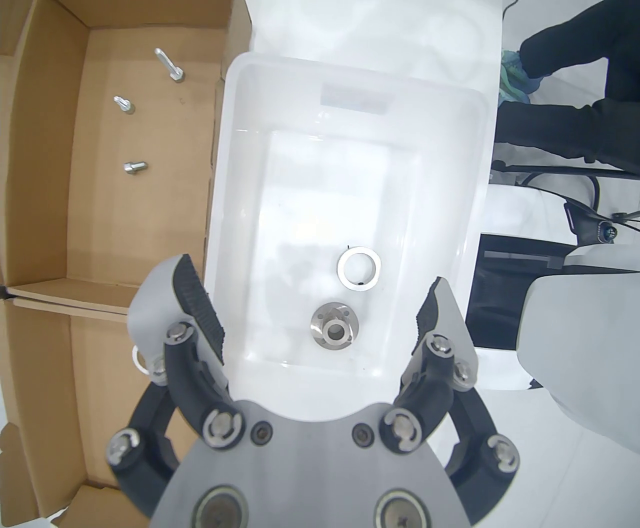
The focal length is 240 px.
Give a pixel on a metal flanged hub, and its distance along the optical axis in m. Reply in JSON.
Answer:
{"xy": [334, 328], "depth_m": 0.265}

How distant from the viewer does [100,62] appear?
0.252m

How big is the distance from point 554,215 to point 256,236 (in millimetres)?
795

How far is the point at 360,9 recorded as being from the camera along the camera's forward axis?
0.816 ft

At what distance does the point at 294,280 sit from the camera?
0.280 m

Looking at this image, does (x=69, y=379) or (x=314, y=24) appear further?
(x=69, y=379)

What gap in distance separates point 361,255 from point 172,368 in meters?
0.234

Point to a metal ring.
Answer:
[359, 270]

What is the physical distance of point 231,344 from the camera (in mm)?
273

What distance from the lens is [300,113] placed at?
0.233 metres

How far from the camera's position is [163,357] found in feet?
0.257

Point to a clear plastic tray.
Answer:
(350, 100)

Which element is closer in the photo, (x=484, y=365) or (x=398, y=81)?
(x=398, y=81)

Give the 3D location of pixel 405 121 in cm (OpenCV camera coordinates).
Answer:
(9.0, -14.1, 22.5)

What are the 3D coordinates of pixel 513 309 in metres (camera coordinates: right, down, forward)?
(0.594, 0.125, 0.679)

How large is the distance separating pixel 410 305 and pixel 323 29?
330 millimetres

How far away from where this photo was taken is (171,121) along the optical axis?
0.261 m

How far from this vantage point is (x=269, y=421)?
61mm

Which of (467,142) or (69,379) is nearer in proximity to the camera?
(467,142)

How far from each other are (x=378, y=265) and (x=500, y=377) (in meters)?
0.705
